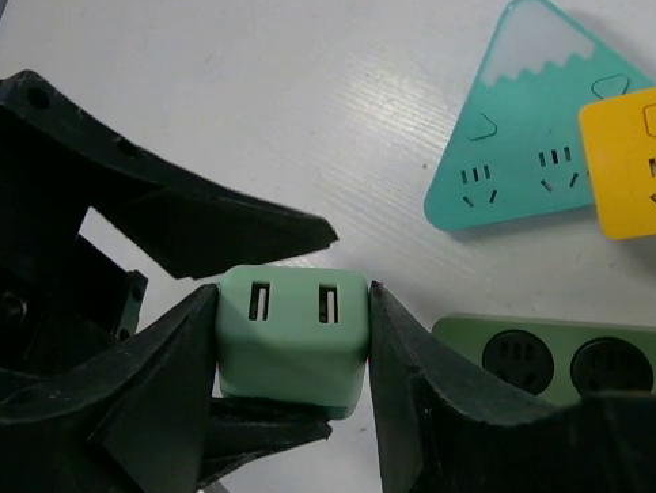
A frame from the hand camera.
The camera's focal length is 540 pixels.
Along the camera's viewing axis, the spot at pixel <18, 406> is 7 cm out.
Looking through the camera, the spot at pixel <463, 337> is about 31 cm away.
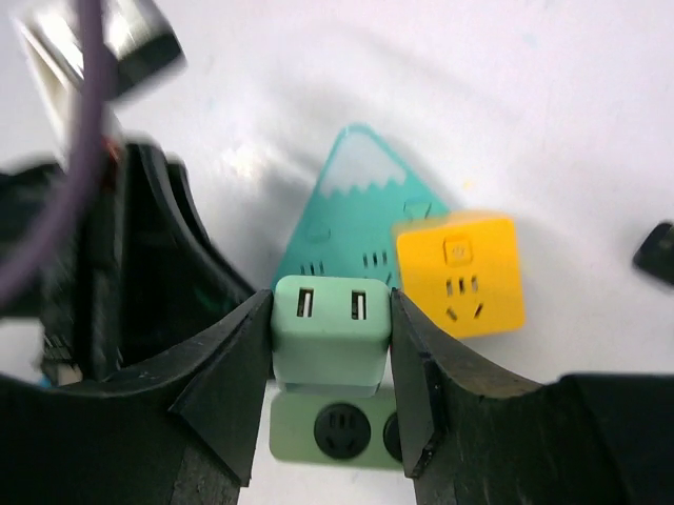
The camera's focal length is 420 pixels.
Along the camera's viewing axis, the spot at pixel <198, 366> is 8 cm out.
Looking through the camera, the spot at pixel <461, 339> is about 29 cm away.
